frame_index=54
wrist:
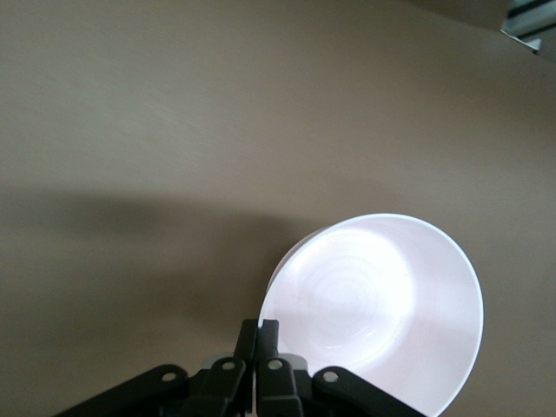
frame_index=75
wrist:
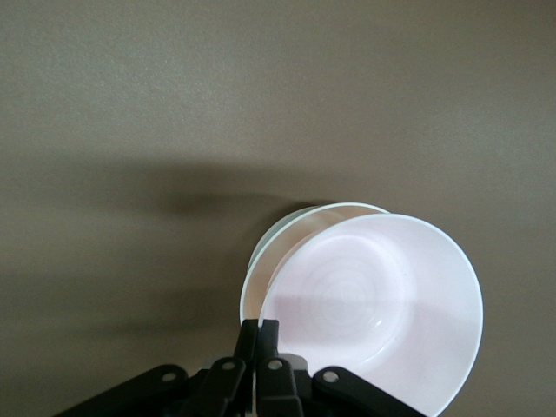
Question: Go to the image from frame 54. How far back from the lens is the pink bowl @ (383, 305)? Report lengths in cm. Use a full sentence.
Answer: The pink bowl @ (383, 305) sits 20.3 cm from the camera.

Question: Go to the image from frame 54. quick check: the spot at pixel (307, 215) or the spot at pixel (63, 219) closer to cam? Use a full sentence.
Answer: Between the spot at pixel (307, 215) and the spot at pixel (63, 219), the lens is nearest to the spot at pixel (63, 219).

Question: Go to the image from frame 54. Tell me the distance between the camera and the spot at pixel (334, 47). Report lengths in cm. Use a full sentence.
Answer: Looking through the camera, the spot at pixel (334, 47) is about 29.5 cm away.

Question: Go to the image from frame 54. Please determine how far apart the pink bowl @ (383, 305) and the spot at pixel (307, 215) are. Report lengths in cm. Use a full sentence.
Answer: The segment joining the pink bowl @ (383, 305) and the spot at pixel (307, 215) has a length of 12.1 cm.

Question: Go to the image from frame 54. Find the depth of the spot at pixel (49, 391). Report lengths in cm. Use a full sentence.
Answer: In camera coordinates, the spot at pixel (49, 391) has a depth of 25.1 cm.

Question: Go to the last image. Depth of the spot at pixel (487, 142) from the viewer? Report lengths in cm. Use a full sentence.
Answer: From the lens, the spot at pixel (487, 142) is about 25.5 cm away.

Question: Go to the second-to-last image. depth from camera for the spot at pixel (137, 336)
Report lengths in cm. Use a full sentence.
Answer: Relative to the camera, the spot at pixel (137, 336) sits at a depth of 26.6 cm.

